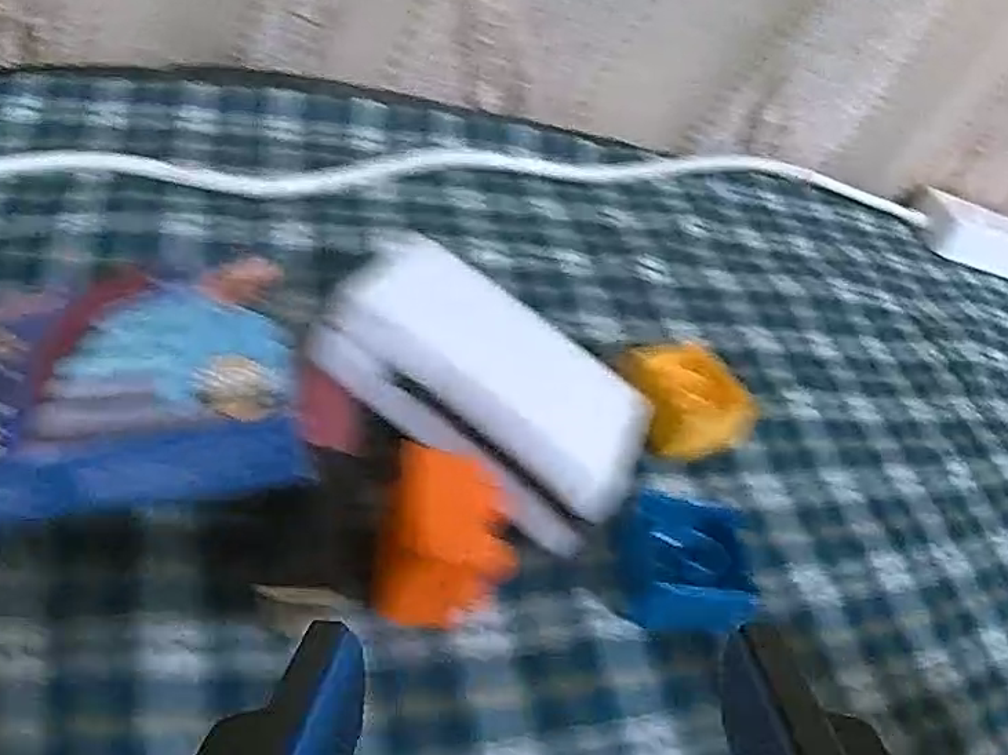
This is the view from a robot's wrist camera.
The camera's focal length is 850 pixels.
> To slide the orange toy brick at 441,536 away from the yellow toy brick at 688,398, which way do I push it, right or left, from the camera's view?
left
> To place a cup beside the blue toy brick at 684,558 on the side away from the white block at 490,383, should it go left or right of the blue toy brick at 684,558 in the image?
right
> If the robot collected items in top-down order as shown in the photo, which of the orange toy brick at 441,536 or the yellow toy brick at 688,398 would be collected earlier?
the yellow toy brick
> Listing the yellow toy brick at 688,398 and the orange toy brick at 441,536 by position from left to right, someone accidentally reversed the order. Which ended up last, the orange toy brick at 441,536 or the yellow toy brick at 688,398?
the orange toy brick
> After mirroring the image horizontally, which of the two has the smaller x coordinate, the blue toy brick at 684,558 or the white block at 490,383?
the blue toy brick
